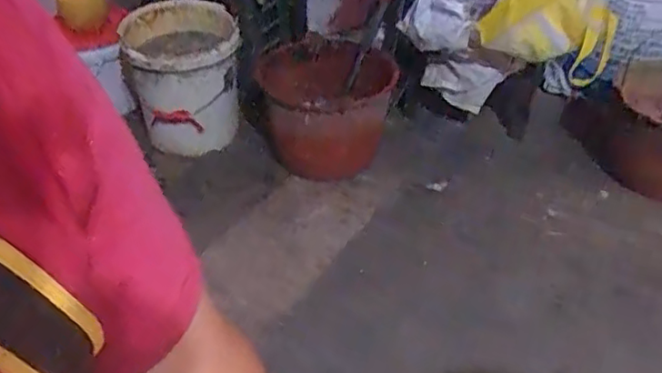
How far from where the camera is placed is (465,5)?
1348 millimetres

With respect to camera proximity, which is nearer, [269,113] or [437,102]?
[269,113]

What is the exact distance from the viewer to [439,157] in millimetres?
1556

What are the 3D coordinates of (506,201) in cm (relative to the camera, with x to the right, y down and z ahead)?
(41.3, 3.5, 146.5)

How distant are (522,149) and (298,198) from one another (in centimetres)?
57.4

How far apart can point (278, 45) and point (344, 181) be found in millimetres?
385

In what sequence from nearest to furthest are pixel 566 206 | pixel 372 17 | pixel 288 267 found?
pixel 288 267 < pixel 566 206 < pixel 372 17

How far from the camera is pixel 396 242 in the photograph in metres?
1.41

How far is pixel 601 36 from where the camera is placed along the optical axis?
133.3cm

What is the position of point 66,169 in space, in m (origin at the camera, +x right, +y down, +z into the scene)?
(-0.090, -0.006, 0.212)

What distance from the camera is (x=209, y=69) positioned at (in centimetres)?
153.4

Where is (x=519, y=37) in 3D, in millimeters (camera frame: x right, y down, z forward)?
(418, -330, 1376)

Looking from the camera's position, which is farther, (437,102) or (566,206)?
(437,102)

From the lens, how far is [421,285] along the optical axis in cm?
133.4

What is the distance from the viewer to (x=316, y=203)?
4.673ft

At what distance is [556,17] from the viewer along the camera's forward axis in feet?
4.20

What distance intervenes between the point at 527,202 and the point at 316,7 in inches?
27.72

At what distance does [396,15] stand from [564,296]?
0.75 meters

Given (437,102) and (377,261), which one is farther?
(437,102)

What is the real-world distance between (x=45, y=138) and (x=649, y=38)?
156.4cm

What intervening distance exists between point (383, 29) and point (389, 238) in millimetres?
561

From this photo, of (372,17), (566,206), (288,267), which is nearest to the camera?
(288,267)

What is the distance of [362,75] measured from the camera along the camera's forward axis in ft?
5.05
